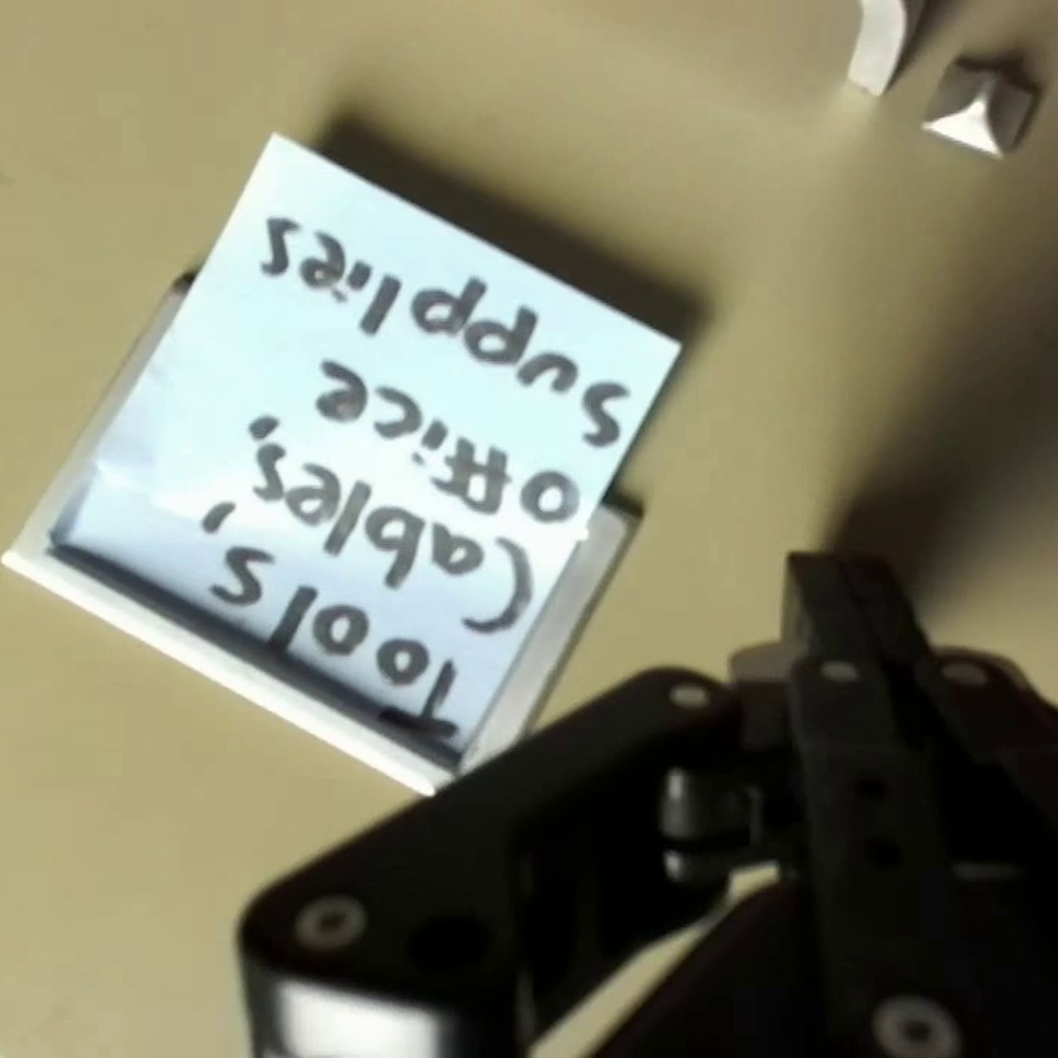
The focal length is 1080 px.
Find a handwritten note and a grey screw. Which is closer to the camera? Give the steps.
Handwritten note: pixel (371, 438), depth ≈ 20.3 cm
Grey screw: pixel (331, 923), depth ≈ 8.6 cm
Compare the depths: 8.6 < 20.3
Closer: grey screw
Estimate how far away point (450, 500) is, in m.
0.202
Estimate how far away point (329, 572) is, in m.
0.204
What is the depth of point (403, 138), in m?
0.215
